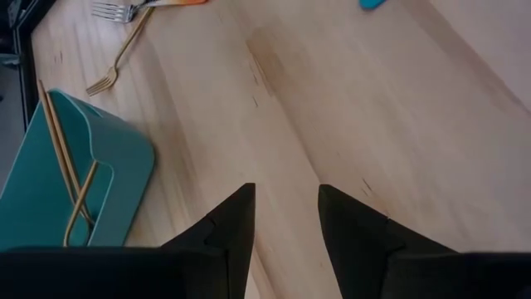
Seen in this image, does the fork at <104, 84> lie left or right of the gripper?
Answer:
Left.
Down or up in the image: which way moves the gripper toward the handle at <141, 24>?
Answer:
Up.
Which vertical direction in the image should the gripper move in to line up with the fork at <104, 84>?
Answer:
Up.
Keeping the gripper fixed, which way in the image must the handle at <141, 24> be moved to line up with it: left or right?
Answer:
Right.
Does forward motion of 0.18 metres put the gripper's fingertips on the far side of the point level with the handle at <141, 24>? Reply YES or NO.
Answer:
NO.
